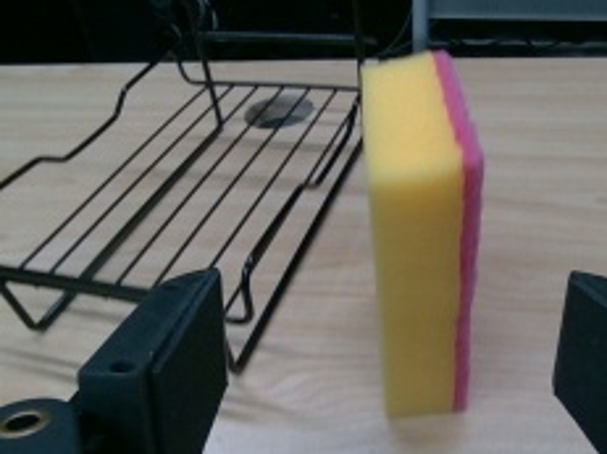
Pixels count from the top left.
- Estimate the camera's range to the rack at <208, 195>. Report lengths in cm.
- 33.8 centimetres
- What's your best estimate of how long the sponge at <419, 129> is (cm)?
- 12.3 centimetres
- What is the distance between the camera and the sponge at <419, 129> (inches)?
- 6.0 inches
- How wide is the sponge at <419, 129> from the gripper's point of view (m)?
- 0.028 metres
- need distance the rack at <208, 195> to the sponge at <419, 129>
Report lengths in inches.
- 8.3 inches
